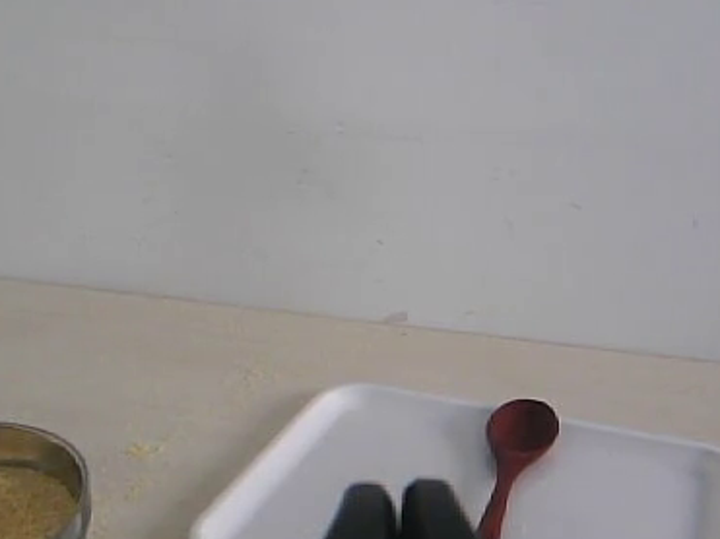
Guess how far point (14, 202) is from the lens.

approximately 83.1 cm

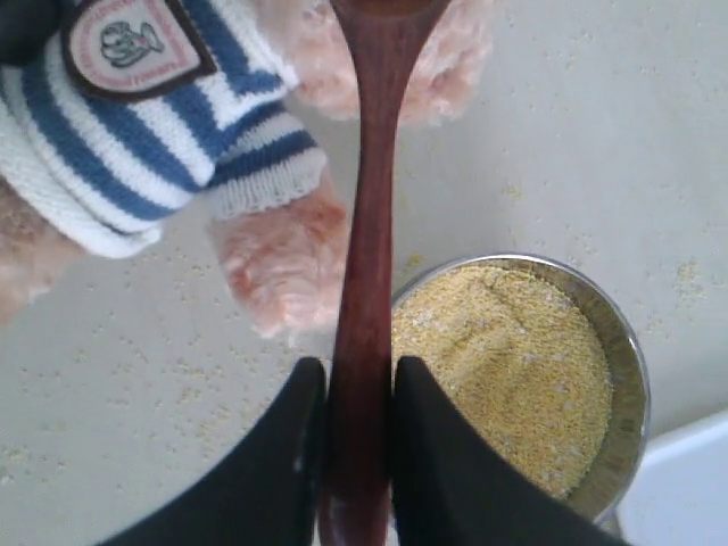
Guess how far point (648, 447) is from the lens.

approximately 32.1 cm

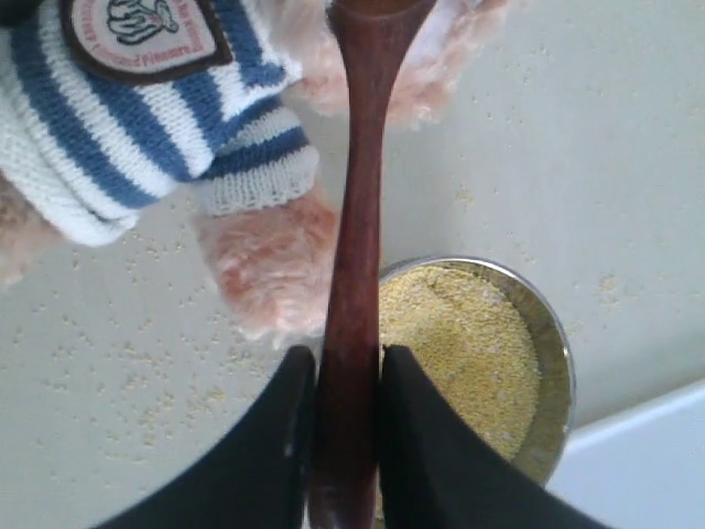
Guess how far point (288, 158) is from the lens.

approximately 17.8 cm

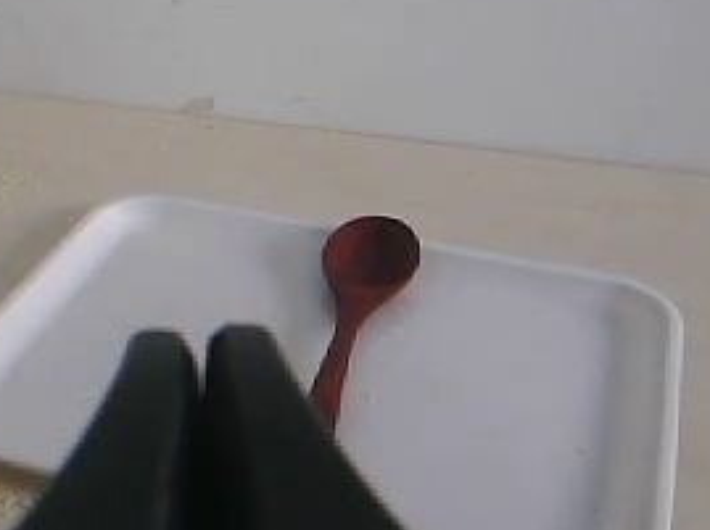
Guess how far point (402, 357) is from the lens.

approximately 53.9 cm

